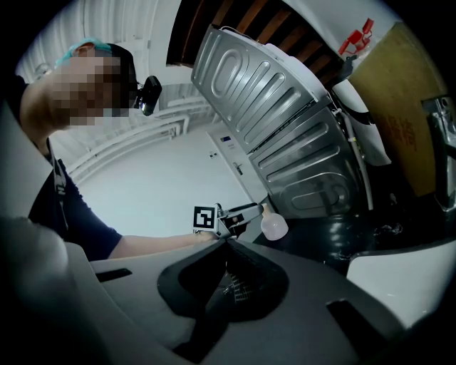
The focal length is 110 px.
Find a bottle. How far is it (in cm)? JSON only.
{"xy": [273, 225], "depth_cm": 28.3}
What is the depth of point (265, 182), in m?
0.665
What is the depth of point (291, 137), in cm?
41.9
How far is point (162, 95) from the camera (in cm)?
130.1
